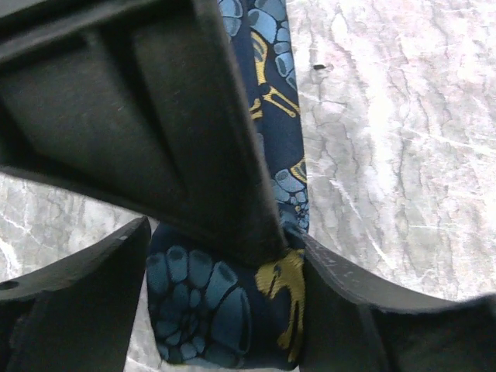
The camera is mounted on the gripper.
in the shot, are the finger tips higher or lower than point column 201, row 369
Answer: Higher
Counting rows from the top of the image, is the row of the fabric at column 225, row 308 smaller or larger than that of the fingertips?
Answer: Larger
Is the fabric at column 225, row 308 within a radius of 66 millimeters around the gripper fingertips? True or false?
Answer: True
